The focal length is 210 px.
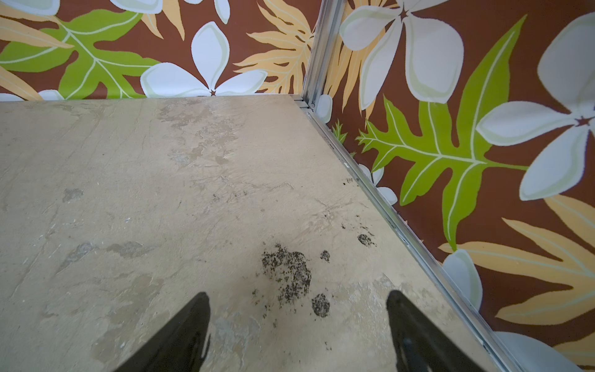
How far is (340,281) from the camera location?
0.220 metres

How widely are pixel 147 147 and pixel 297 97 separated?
33.5 cm

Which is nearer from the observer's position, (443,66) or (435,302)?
(435,302)

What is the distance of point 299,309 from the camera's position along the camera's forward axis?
0.640 ft

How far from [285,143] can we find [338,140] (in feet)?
0.538

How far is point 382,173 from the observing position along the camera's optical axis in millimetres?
386

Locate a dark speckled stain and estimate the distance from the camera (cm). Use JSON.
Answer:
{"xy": [286, 270], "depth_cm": 21.6}

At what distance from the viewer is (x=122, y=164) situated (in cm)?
25.6

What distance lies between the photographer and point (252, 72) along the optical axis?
0.433 metres

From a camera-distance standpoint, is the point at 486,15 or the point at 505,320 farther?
the point at 505,320

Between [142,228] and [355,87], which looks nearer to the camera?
[142,228]

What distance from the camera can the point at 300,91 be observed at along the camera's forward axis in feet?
1.685

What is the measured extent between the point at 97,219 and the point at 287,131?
0.275 metres

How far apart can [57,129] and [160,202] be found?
18.1 cm

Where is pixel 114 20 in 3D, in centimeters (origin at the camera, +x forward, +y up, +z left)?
(29.9, 22.1, 26.1)

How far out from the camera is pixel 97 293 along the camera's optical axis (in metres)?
0.171

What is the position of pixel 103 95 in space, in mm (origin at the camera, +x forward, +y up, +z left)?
(352, 142, 326)

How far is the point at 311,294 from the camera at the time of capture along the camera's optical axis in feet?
0.675
